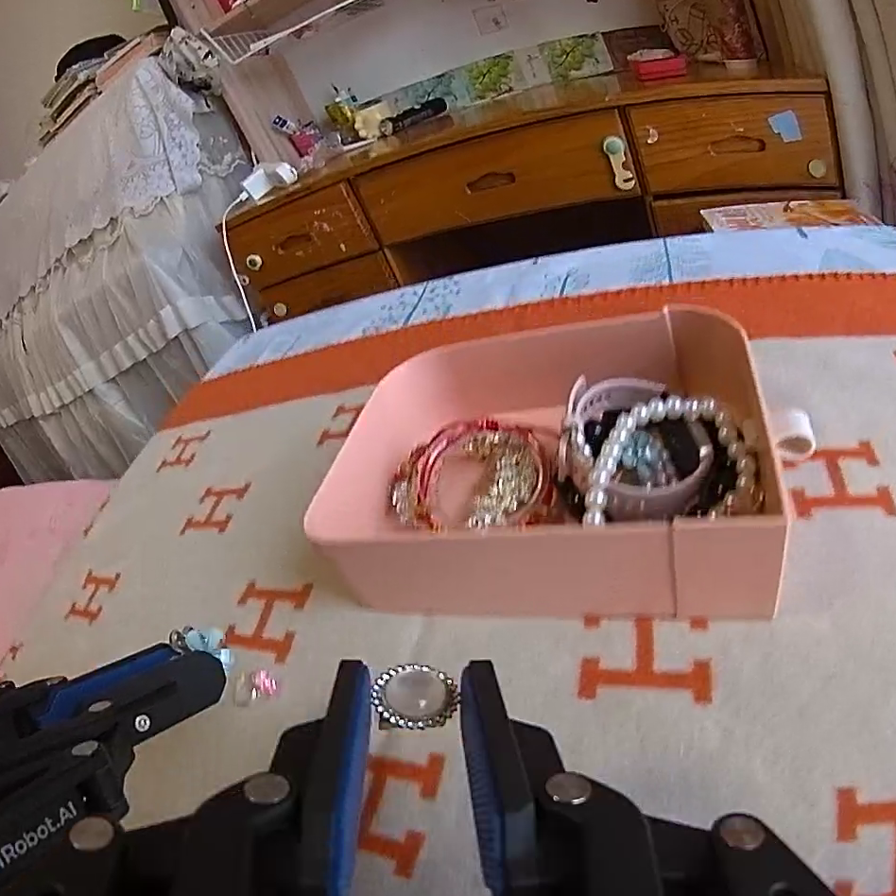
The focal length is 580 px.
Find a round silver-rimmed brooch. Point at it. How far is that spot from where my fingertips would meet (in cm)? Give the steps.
Where the fingertips would meet: pixel (419, 686), depth ≈ 12.9 cm
Round silver-rimmed brooch: pixel (415, 696), depth ≈ 12.8 cm
Forward = object depth − fingertip depth = 12.8 − 12.9 = -0.1 cm
Right of the fingertips ≈ -0.1 cm
Down from the fingertips ≈ 0.2 cm
Total distance = √(forward² + right² + down²) = √((-0.1)² + (-0.1)² + 0.2²) = 0.2 cm
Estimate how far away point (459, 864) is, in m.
0.157
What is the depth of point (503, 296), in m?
0.414
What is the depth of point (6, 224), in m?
1.366
